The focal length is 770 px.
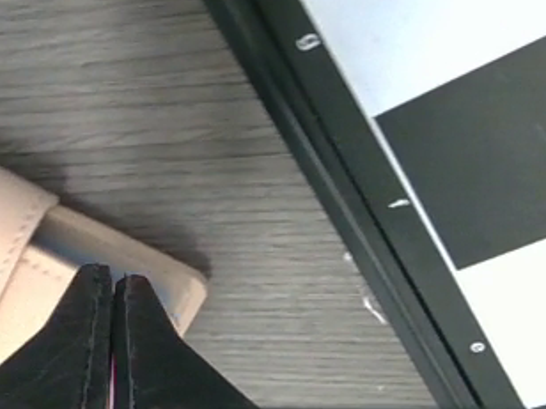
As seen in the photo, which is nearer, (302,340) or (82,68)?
(82,68)

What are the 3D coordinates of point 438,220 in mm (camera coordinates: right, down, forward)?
(30, 3, 152)

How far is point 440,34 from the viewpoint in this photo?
0.451 feet

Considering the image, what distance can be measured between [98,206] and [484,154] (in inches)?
3.43

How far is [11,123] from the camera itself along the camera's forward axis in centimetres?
17.4

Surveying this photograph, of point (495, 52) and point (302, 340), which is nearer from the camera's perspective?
point (495, 52)

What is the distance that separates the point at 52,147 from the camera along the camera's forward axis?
176 mm

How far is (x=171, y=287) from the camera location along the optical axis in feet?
0.60

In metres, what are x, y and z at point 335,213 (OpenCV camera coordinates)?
(0.011, 0.002, 0.154)

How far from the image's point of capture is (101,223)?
0.18 metres

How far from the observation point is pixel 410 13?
0.449 feet

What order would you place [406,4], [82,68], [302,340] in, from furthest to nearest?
[302,340], [82,68], [406,4]

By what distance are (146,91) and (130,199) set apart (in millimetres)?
27

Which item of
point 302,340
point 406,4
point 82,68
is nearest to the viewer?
point 406,4

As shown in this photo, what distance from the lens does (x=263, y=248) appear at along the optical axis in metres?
0.18

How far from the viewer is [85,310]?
115 millimetres

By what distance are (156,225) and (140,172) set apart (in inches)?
0.55

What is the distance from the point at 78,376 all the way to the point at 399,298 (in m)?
0.09

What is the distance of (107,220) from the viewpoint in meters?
0.18

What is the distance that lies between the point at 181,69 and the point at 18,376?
0.09 meters

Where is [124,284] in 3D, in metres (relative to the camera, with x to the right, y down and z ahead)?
(-0.026, 0.014, 0.132)

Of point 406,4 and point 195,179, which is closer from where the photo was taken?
point 406,4
